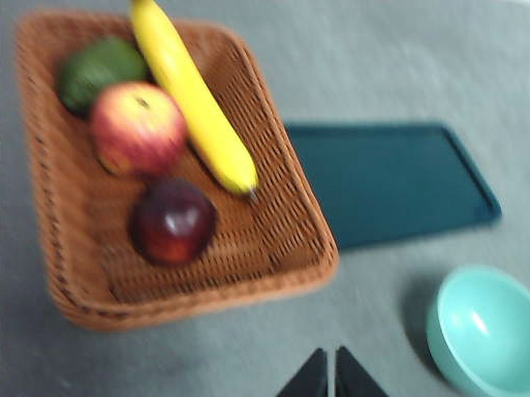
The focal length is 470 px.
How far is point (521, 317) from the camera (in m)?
0.446
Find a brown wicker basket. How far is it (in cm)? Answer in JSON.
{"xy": [292, 206], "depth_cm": 39.6}
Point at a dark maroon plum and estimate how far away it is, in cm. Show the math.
Position in the image: (173, 220)
Edge pixels: (146, 258), (198, 189)
Span in the image = sqrt((198 - 146)**2 + (258 - 189)**2) = 86 px
Physical span ~ 6.3 cm
Depth = focal length * physical span / span in the image = 470 * 6.3 / 86 = 34.4 cm
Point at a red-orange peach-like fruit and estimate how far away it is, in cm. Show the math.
Position in the image: (139, 125)
Edge pixels: (136, 82), (139, 172)
Span in the image = sqrt((139 - 136)**2 + (172 - 82)**2) = 90 px
Physical span ~ 7.0 cm
Depth = focal length * physical span / span in the image = 470 * 7.0 / 90 = 36.6 cm
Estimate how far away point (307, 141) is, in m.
0.515
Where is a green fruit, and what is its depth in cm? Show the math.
Position in the image: (100, 71)
Edge pixels: (59, 96), (137, 50)
Span in the image = sqrt((137 - 59)**2 + (96 - 50)**2) = 91 px
Physical span ~ 7.6 cm
Depth = focal length * physical span / span in the image = 470 * 7.6 / 91 = 39.3 cm
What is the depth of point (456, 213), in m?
0.545
